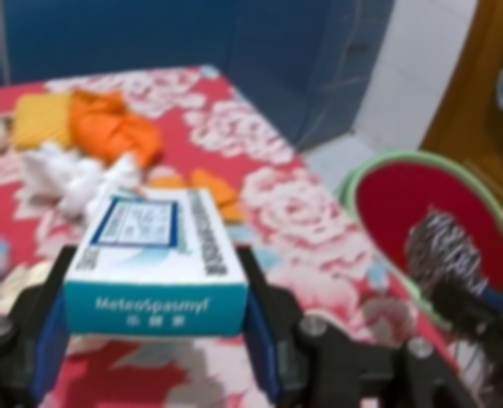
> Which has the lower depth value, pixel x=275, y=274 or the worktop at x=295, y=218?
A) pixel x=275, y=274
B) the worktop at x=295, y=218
A
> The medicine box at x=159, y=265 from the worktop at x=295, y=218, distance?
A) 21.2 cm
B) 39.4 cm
A
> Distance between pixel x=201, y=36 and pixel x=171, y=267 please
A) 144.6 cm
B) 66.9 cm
B
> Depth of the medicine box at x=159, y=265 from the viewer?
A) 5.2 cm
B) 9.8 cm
B
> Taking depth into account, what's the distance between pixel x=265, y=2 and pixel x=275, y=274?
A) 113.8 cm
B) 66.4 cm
B
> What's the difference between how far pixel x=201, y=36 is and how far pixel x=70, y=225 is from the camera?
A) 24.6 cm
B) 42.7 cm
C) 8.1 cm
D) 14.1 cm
B
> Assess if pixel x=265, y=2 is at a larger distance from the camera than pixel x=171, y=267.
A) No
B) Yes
B
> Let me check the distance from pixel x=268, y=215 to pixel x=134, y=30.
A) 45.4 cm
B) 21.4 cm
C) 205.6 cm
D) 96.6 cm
A
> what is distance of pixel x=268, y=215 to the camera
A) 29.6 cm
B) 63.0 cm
A
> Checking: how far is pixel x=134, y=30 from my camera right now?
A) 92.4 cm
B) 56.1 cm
B
